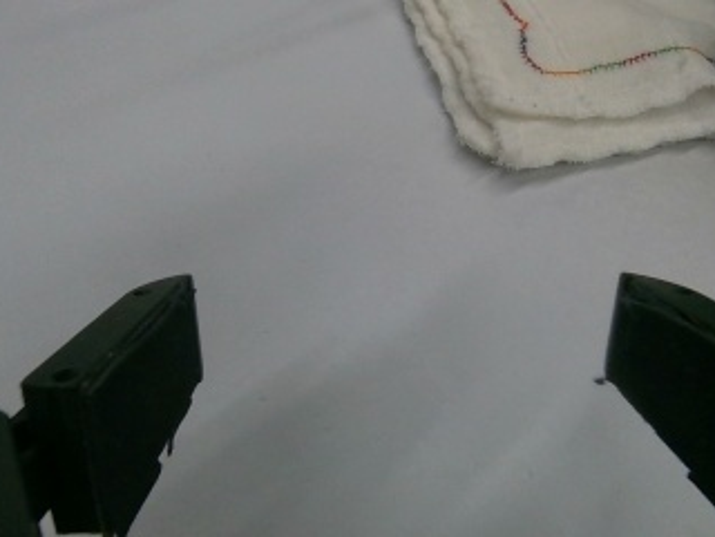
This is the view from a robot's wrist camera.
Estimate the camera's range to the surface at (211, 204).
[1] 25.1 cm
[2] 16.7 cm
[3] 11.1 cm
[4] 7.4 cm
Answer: 2
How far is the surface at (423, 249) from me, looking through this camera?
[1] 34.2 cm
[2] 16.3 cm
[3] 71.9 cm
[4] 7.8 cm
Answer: 2
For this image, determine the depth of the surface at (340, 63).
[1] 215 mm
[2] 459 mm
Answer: 1
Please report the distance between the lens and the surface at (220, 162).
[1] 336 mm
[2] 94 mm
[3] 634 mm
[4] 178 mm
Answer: 4
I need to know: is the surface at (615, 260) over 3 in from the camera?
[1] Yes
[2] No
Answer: 1
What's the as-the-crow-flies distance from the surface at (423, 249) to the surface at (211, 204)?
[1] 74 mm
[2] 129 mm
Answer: 1
